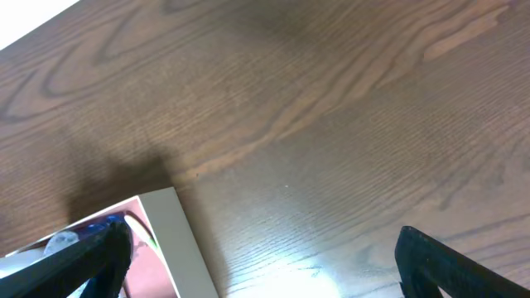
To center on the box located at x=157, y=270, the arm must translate left.
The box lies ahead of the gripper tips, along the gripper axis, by 20.7 cm.
